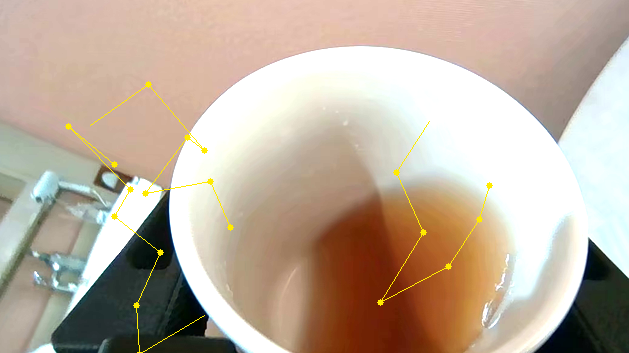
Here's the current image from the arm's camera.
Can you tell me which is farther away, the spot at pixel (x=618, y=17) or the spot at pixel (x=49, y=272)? The spot at pixel (x=49, y=272)
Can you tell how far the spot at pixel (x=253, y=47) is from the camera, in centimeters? About 30 cm
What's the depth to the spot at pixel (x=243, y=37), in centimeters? About 29 cm
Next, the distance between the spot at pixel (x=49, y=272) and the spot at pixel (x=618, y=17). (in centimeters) About 152 cm
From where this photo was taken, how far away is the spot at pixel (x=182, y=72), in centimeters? About 32 cm
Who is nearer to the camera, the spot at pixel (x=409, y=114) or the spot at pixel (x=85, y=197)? The spot at pixel (x=409, y=114)
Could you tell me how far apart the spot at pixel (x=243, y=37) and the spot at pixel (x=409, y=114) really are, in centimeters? About 21 cm
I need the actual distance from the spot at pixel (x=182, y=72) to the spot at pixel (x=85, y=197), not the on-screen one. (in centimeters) About 130 cm
